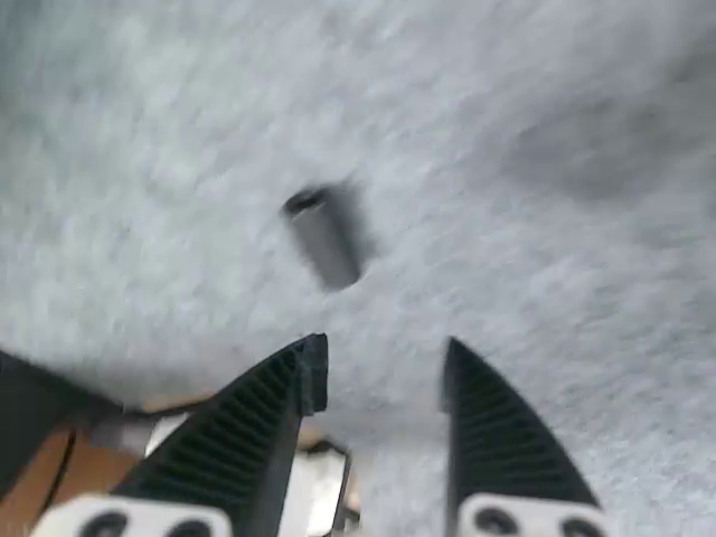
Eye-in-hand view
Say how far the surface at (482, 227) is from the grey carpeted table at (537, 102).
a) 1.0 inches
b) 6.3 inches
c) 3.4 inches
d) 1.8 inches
d
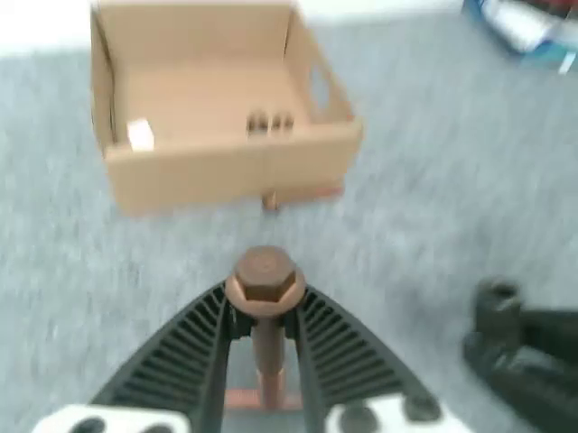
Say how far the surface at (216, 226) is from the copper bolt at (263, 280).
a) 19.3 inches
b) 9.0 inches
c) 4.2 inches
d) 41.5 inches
b
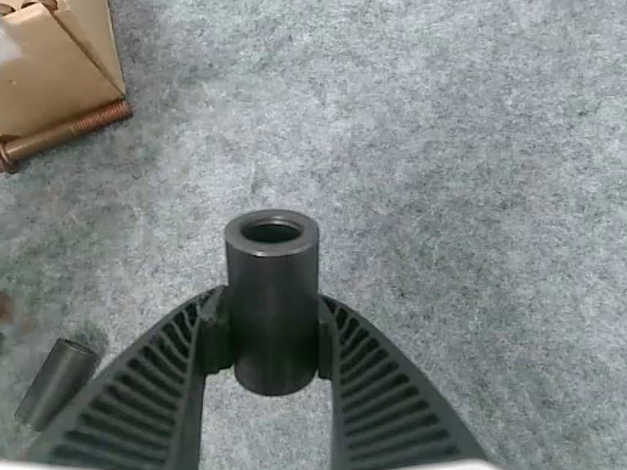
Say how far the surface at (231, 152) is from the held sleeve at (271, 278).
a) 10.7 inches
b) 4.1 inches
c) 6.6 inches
c
